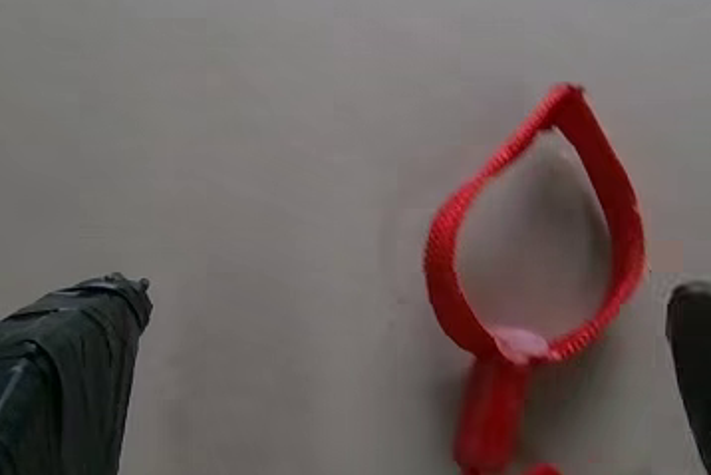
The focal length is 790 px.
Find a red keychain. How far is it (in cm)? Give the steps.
Location: (507, 350)
Edges: (434, 307), (612, 318)
Span in pixels = sqrt((612 - 434)^2 + (318 - 307)^2) = 178 px
Physical span ≈ 2.8 cm
Distance from the camera = focal length * physical span / span in pixels = 790 * 2.8 / 178 = 12.4 cm
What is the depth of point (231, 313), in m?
0.132
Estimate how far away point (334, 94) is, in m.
0.148
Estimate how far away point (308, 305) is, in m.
0.132
